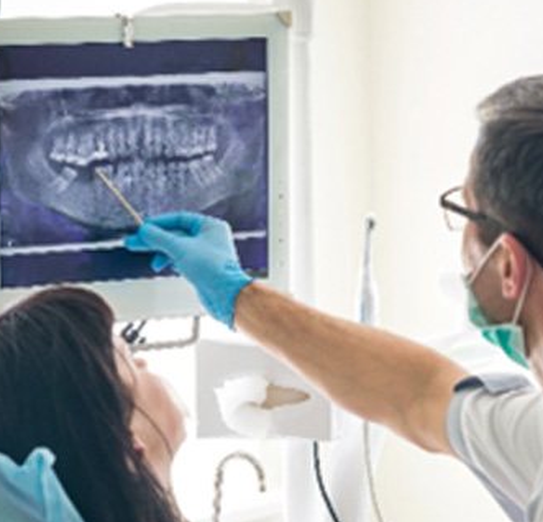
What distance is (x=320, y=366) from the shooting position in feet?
7.46

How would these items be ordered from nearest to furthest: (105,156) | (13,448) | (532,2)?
(13,448) < (105,156) < (532,2)

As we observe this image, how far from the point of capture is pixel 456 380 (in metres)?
2.20

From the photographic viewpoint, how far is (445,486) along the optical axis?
12.1ft

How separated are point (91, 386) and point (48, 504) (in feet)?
0.52

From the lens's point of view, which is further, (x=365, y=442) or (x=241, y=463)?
(x=241, y=463)

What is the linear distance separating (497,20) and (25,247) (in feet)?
5.21

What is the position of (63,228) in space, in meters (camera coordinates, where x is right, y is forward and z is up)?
(-0.26, 2.20, 0.04)

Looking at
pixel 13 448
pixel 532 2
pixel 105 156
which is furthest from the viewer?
pixel 532 2

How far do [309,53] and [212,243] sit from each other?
34 centimetres

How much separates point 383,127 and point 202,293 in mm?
1592

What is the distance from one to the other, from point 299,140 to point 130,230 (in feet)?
1.00

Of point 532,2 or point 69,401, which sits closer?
point 69,401

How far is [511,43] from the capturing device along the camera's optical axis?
350 centimetres

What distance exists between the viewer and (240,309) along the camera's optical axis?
2275 millimetres

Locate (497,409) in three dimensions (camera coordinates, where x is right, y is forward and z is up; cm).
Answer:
(26, 207, -17)

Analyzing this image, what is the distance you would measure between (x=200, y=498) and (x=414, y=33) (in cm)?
105

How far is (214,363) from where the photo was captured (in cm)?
237

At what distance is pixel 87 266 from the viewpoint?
2223mm

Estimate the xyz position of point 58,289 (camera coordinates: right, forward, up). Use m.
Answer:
(-0.22, 1.85, -0.03)

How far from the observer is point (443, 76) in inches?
143

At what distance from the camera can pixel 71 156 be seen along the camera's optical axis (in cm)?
220

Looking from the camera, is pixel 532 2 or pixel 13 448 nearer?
pixel 13 448
